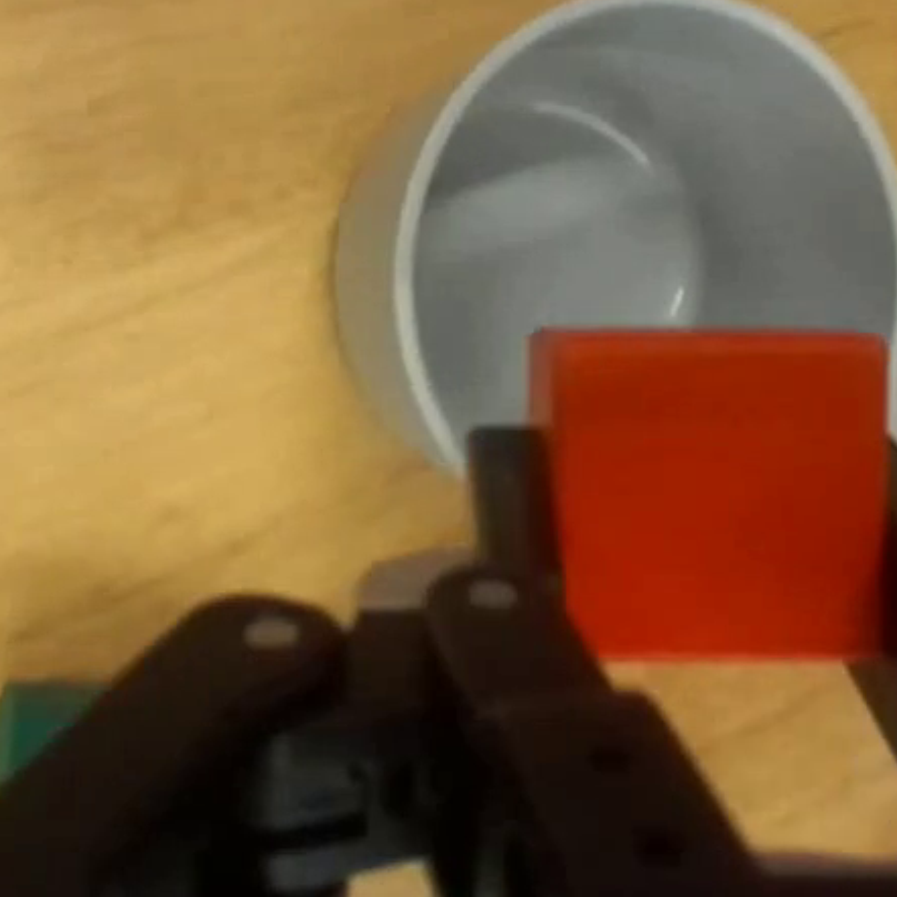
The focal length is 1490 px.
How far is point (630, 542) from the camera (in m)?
0.15
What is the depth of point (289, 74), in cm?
26.0
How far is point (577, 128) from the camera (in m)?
0.27
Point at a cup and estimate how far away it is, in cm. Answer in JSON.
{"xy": [642, 183], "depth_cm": 27.0}
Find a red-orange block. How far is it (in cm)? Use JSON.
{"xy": [715, 427], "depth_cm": 14.9}
